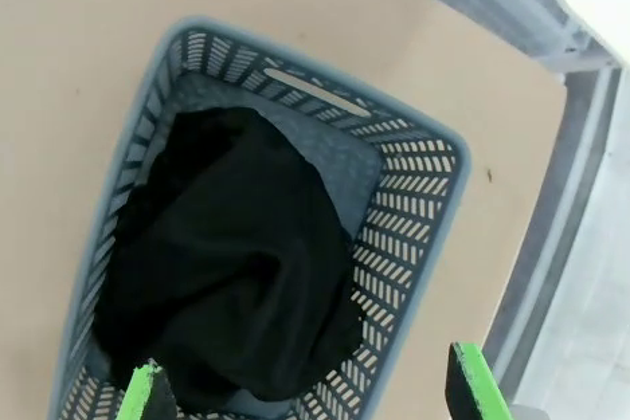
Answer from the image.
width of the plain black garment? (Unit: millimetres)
Approximately 180 mm.
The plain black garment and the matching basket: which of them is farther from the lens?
The matching basket.
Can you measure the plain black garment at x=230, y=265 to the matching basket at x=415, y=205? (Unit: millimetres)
Approximately 150 mm.
